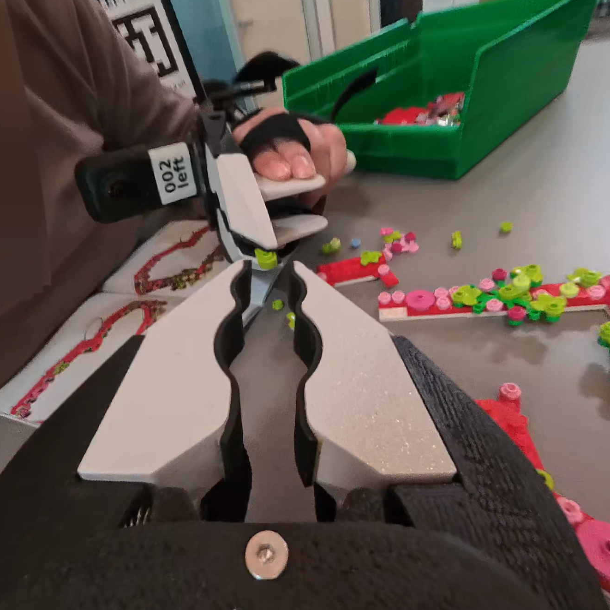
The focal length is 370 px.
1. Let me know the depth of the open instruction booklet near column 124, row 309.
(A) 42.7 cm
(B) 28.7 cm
B
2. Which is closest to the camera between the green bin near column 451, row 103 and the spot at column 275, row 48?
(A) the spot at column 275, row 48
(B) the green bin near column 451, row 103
B
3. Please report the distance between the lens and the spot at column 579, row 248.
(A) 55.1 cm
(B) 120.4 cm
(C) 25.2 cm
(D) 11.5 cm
C
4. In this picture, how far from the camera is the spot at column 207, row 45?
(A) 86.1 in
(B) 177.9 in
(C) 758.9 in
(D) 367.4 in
A
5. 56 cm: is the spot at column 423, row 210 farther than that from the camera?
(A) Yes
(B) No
B
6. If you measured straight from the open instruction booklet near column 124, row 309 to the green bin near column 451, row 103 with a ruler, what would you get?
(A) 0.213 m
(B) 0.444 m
B
